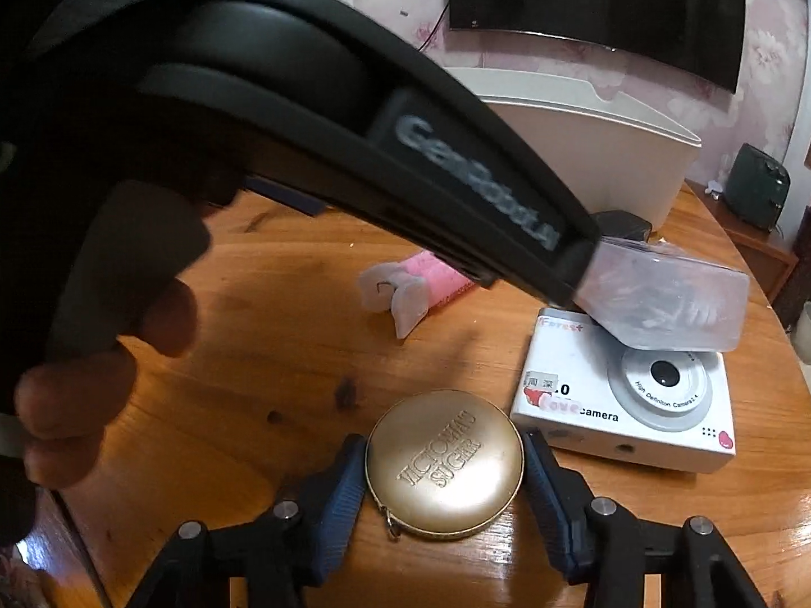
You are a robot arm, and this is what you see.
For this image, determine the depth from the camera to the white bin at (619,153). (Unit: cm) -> Approximately 17.1cm.
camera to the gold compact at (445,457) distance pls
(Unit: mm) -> 106mm from the camera.
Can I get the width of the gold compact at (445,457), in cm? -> I'd say 5.1cm.
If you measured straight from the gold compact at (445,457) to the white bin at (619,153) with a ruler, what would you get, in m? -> Close to 0.202m.
